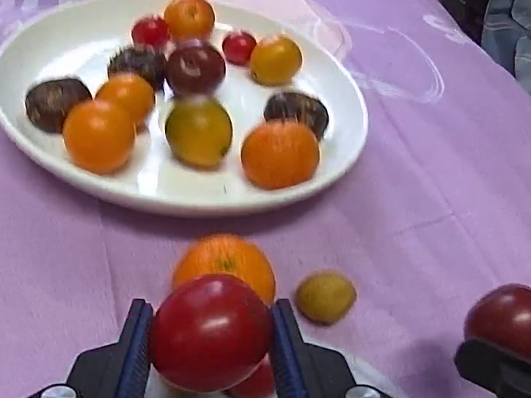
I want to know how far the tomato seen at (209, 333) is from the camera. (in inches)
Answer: 4.1 inches, roughly.
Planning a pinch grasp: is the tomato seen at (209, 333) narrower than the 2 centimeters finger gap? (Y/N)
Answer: N
